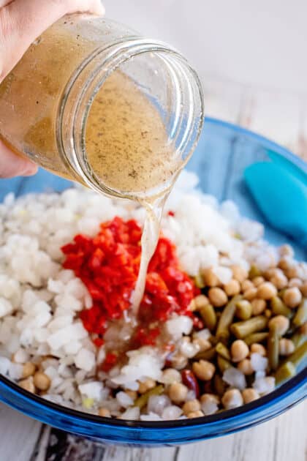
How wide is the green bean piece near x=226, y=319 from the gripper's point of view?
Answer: 0.008 metres
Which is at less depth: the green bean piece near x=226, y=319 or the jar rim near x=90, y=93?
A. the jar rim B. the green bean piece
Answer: A. the jar rim
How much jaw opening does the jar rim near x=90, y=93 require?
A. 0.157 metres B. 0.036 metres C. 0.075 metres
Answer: C. 0.075 metres
